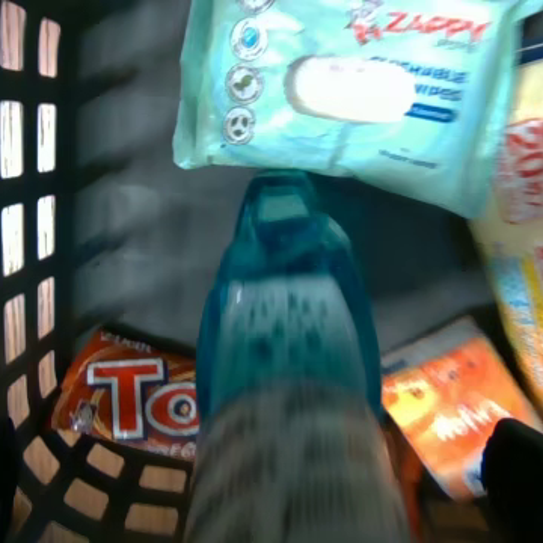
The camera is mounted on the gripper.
[INFO] finger-to-mint-green pack gap: 5.1 in
